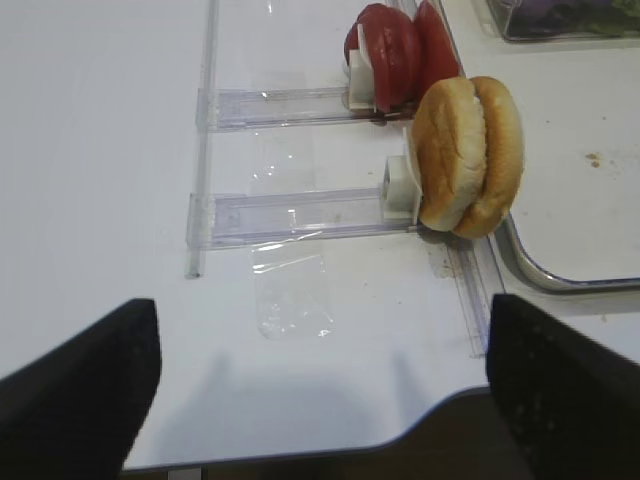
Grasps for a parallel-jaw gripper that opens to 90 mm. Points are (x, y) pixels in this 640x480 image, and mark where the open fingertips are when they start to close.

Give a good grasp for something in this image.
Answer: [[395, 121], [548, 173]]

